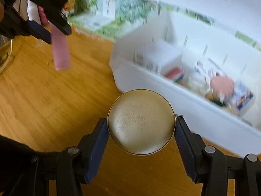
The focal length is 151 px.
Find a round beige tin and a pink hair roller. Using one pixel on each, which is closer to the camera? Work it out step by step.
Round beige tin: pixel (141, 122), depth ~ 10.9 cm
Pink hair roller: pixel (60, 51), depth ~ 17.5 cm
Depths: 10.9 < 17.5
Closer: round beige tin
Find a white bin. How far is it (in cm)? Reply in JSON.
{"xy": [213, 127], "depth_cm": 18.7}
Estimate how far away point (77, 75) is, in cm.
29.3
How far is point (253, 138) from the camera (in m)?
0.150
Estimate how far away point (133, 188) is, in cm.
16.6
